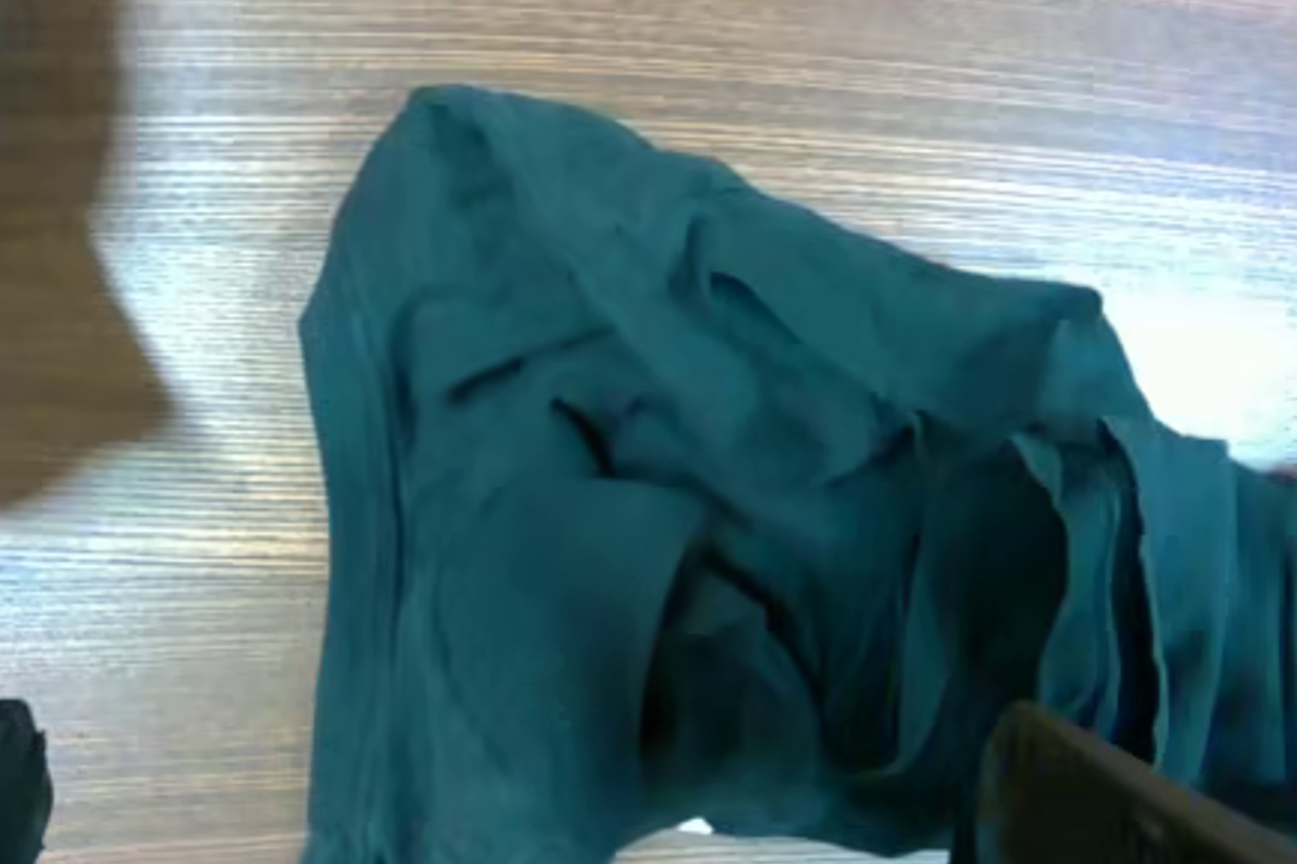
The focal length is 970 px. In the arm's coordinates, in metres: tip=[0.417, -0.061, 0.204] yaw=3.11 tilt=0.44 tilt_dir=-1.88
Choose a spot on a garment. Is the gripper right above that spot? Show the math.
Garment: pixel (775, 506)
Spot straight below the gripper: (433, 498)
Offset right in the image ~ 0.102 m
Offset up in the image ~ -0.002 m
Image right, in the arm's axes = (cos(yaw), sin(yaw)) = (cos(3.11), sin(3.11)) = (-1.000, 0.032)
Image up, in the arm's axes = (-sin(yaw), cos(yaw)) = (-0.032, -1.000)
Move = offset right * image right + offset up * image up = 0.102 * (-1.000, 0.032) + (-0.002) * (-0.032, -1.000) = (-0.102, 0.005) m
Goal = tip + move = (0.417, -0.061) + (-0.102, 0.005) = (0.315, -0.056) m
Length of the move = sqrt((-0.102)**2 + 0.005**2) = 0.102 m
Lined up (within 0.02 m)? 0.102 >= 0.02, so no
